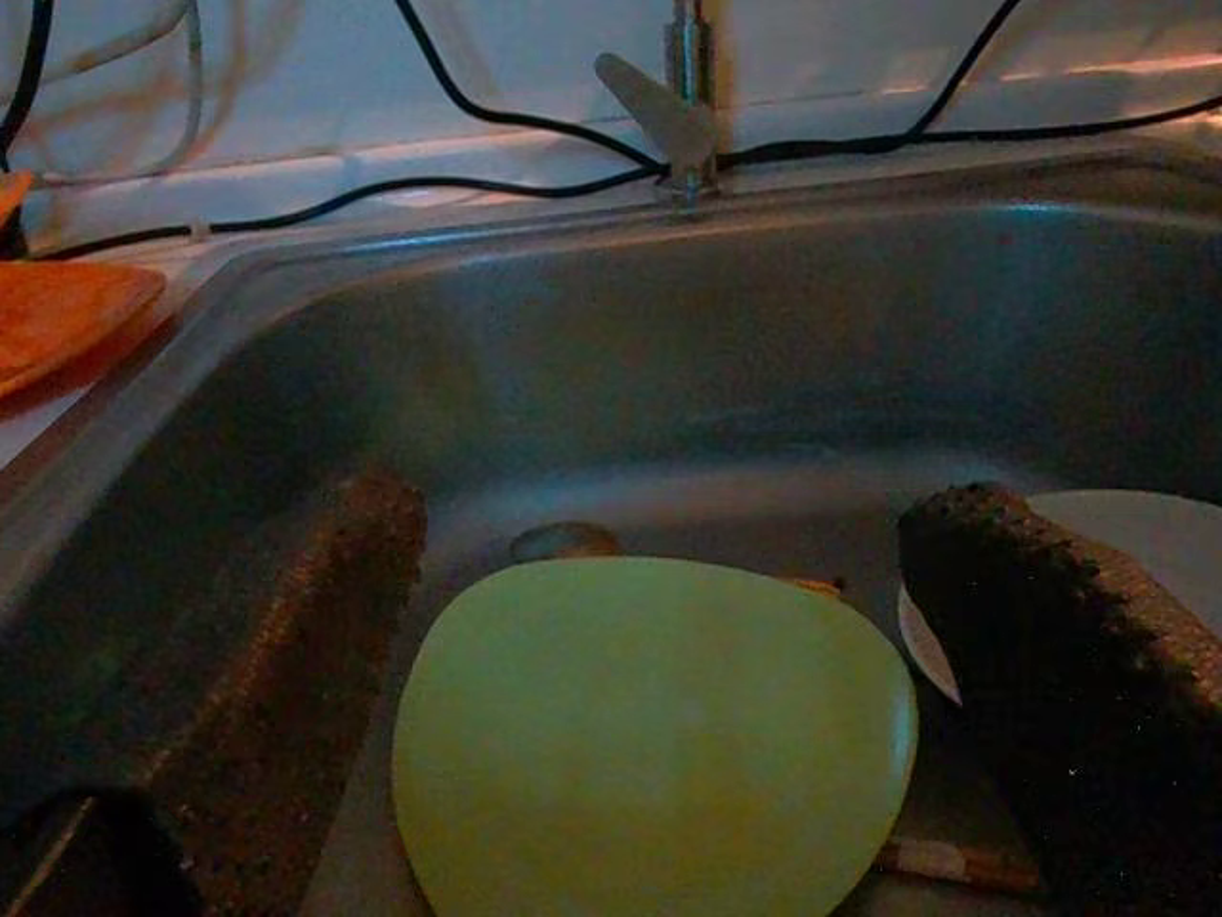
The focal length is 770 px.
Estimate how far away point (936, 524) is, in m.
0.092
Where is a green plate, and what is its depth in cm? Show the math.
Pixel: (650, 755)
Endpoints: (394, 736), (917, 736)
Size in pixels = 917 - 394 = 523 px
Physical size ≈ 22.1 cm
Depth = focal length * physical size / size in pixels = 770 * 22.1 / 523 = 32.5 cm
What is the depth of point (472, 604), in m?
0.391
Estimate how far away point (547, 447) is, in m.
0.442
